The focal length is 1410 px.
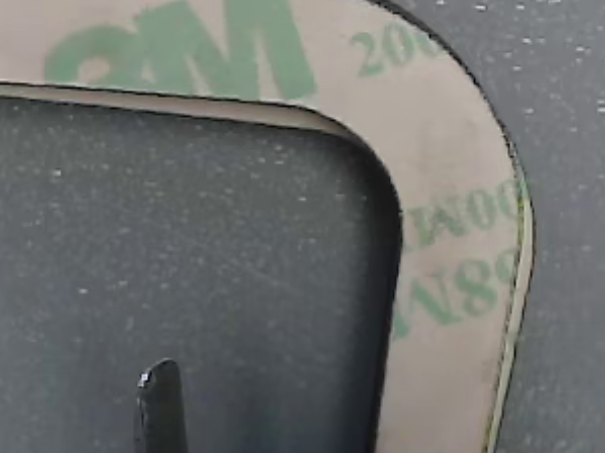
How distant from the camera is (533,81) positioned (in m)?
0.13

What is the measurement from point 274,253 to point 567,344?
0.103ft

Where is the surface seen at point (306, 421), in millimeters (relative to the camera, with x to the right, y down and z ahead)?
(0, 20, 143)

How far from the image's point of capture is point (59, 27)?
11.7 cm

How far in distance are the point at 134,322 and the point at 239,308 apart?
0.036 ft

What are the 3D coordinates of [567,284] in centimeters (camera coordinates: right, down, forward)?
(2.7, 0.6, 13.9)

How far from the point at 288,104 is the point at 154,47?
1.3 cm

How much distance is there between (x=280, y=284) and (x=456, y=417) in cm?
2.2

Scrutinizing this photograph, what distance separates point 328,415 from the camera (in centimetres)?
14.3

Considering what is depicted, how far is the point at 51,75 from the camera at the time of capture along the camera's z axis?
11.9cm

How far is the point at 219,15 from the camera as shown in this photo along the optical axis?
0.12 m

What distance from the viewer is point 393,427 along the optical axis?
0.13 metres

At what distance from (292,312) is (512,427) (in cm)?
2.7

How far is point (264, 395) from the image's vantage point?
143mm

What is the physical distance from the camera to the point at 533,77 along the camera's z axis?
132mm

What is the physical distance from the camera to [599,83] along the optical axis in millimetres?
132

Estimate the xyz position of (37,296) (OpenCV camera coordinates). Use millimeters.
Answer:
(-27, 7, 139)

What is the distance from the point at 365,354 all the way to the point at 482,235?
22mm
